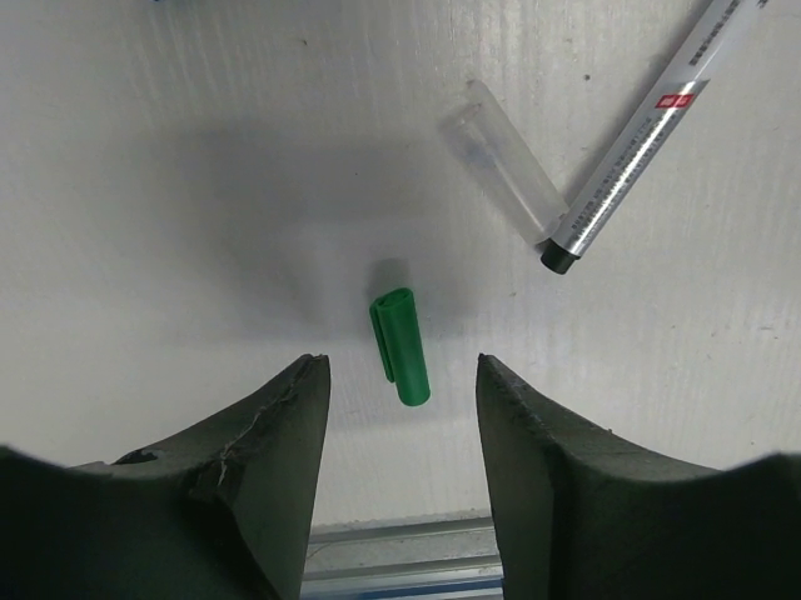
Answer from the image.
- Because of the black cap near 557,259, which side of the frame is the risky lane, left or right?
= right
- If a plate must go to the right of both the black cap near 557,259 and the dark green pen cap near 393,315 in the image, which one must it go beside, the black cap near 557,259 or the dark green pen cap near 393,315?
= the black cap
